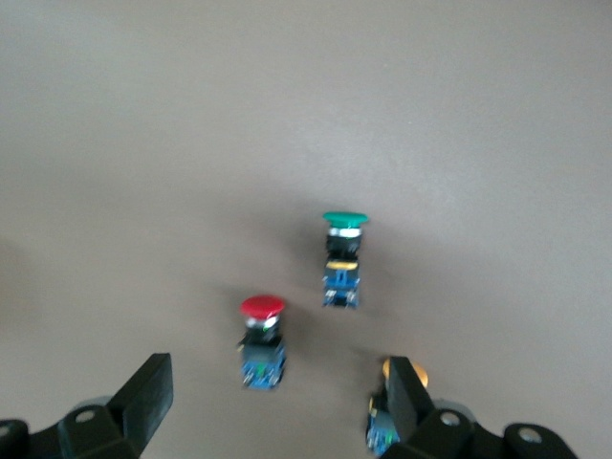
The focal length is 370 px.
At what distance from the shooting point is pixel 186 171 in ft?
1.140

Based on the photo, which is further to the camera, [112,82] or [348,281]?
[112,82]

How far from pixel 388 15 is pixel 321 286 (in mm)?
242

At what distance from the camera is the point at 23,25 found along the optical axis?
353mm

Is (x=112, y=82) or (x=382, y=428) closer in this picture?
(x=382, y=428)

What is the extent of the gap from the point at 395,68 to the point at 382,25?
0.123ft

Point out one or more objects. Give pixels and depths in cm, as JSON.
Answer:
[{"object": "yellow-capped button", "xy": [382, 433], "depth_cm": 32.0}]

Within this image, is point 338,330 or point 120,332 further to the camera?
point 120,332

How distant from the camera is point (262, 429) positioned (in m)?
0.365

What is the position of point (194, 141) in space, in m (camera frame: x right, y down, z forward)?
(-0.106, -0.084, 0.343)

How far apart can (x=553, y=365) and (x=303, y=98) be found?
32.3 centimetres

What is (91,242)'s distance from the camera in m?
0.368

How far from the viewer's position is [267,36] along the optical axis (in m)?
0.325

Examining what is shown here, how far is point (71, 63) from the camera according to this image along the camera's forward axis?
35.1cm

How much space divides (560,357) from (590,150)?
179mm

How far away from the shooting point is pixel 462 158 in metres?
0.315

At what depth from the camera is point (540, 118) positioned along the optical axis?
0.997 feet

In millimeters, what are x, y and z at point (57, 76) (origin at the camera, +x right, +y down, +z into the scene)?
(-242, -150, 354)
